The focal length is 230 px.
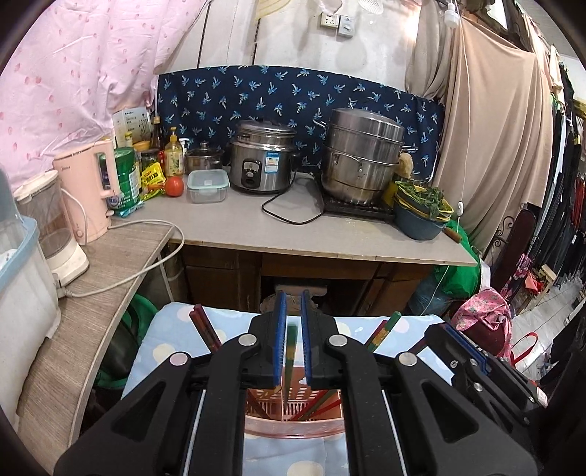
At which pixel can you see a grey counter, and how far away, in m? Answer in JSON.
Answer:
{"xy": [256, 223], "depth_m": 0.659}

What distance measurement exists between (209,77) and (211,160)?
0.41m

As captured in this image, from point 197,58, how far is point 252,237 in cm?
99.3

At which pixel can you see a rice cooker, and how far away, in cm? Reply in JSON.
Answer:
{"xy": [262, 161], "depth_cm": 74.2}

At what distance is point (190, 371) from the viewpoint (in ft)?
0.20

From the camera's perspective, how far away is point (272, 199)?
0.81 m

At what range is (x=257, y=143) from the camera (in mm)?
721

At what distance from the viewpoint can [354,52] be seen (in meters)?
0.82

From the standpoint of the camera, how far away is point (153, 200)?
695 mm

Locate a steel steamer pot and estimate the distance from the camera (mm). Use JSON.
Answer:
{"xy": [361, 154], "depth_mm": 667}

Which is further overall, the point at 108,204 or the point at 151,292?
the point at 151,292

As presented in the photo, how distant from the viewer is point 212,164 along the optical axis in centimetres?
89.2

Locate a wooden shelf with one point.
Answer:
(79, 342)

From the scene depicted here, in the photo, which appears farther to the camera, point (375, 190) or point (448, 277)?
point (448, 277)

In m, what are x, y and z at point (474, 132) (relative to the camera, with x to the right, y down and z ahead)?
(0.891, -0.519, 0.752)

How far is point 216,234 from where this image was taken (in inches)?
22.90

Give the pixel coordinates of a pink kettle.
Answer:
(88,190)

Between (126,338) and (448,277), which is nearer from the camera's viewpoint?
(126,338)

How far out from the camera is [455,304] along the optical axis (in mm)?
871

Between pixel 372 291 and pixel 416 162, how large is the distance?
2.147ft

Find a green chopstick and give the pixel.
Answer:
(291, 352)

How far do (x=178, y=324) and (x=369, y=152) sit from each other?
70.4 centimetres

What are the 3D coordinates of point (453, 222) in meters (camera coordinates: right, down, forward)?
(0.766, -0.070, 0.882)
